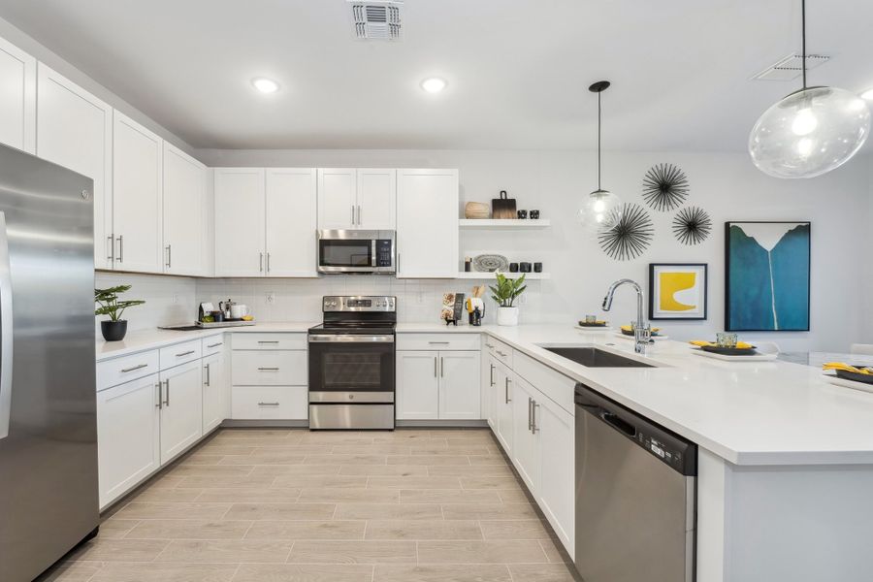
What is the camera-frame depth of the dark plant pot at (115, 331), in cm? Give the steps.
Opposite edges: (100, 328), (127, 328)
Physical size across the line of sight ≈ 16.7 cm
Size in the image = 127 − 100 = 27 px
Focal length ≈ 400 px
Distance from the camera = focal length × physical size ÷ size in the image = 400 × 16.7 ÷ 27 = 247.4 cm
